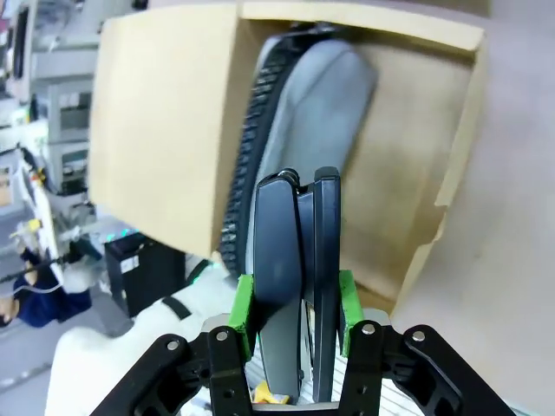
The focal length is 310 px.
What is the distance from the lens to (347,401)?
0.075m

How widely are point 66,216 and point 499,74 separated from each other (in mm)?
2184

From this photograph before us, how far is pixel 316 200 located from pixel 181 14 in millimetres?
243

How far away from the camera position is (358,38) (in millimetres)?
246

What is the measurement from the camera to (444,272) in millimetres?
256

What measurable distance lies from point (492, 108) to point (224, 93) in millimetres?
219

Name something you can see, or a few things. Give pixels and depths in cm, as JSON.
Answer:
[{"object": "stapler", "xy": [283, 234], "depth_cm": 11.8}, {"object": "pouch", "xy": [307, 112], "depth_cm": 21.2}]

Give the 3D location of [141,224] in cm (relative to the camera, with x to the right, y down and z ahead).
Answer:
(-15.2, 1.1, 33.3)

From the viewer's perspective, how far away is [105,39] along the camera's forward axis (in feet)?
0.980

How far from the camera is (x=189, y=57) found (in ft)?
0.823

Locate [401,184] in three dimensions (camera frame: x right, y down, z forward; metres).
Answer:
(0.110, -0.026, 0.263)

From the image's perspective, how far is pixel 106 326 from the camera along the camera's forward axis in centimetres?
278.4

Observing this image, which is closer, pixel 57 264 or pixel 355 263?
pixel 355 263

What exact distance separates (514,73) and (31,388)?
3.794 metres

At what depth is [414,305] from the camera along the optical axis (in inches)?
11.11

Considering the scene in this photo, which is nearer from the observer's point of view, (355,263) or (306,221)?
(306,221)

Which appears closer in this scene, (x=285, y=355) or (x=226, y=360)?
(x=226, y=360)

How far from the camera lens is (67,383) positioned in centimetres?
31.2
